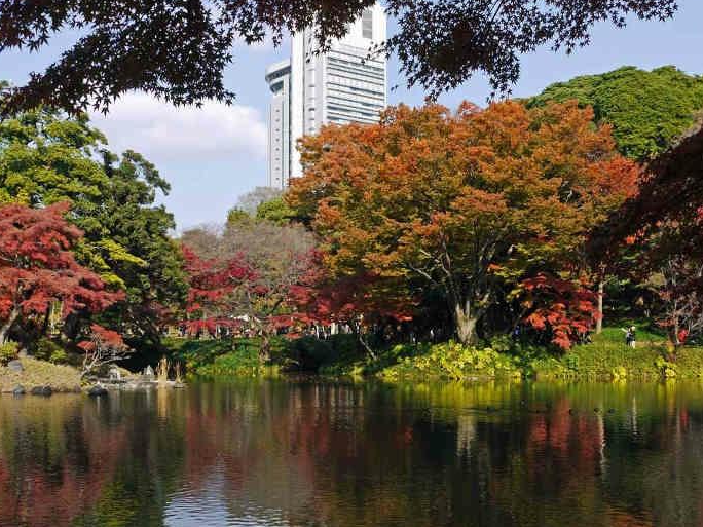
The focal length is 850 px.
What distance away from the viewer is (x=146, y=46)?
7.55m

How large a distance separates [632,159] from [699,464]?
2600 cm

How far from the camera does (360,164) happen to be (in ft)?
114

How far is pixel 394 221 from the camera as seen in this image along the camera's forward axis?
30517mm

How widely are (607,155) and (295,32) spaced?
26.5 metres

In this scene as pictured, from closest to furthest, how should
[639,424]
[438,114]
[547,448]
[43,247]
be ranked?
[547,448] < [639,424] < [43,247] < [438,114]

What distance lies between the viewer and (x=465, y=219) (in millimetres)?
28842

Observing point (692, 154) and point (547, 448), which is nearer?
point (692, 154)

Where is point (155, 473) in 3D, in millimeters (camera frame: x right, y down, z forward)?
(-2817, 3018, 12281)

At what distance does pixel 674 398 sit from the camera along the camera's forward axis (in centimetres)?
2335

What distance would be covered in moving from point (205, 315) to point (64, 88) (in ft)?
114

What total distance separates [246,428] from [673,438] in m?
8.29

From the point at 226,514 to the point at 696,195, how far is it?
609 cm

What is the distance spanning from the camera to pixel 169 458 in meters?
13.6

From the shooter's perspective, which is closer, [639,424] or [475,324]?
[639,424]

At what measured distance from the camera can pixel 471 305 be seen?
108ft

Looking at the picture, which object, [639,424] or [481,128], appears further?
[481,128]

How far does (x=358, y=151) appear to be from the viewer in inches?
1458

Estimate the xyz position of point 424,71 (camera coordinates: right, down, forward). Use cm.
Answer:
(76, -198, 885)

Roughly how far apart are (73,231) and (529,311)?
17.9 meters

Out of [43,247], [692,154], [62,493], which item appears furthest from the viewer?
[43,247]

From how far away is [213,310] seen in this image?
1613 inches

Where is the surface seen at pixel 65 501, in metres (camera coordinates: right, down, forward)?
(-3.47, 2.89, 10.36)
